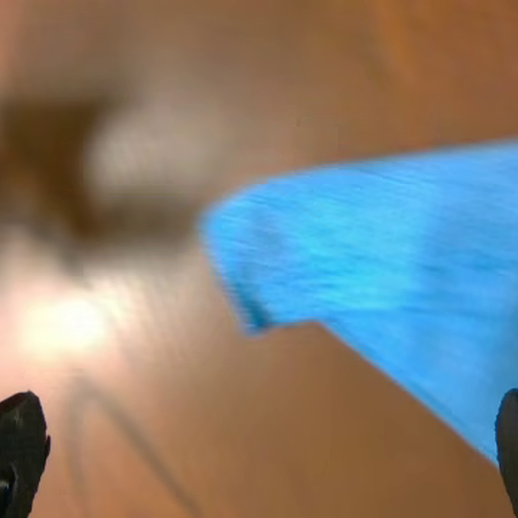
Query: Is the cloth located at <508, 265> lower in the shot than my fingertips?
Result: no
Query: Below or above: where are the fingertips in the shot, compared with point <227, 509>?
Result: above
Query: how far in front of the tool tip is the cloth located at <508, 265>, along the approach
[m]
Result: 0.119 m
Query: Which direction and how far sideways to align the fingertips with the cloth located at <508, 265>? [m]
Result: 0.110 m to the right
